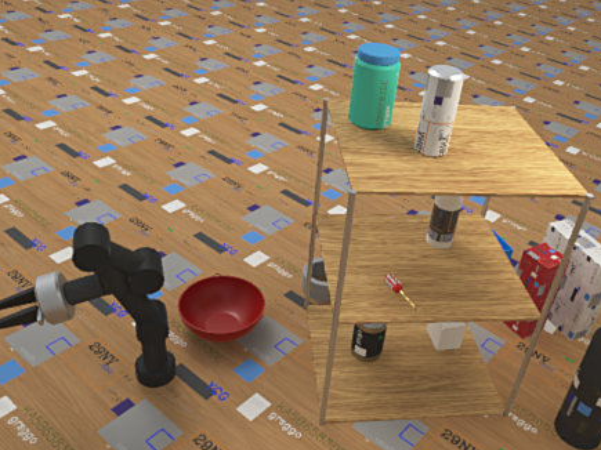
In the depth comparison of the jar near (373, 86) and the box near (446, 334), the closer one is the jar.
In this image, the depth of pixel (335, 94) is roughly 2.42 m.
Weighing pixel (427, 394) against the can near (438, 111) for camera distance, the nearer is the can near (438, 111).
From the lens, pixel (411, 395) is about 1.20 m away.
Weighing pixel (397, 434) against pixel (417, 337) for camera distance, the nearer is pixel (397, 434).
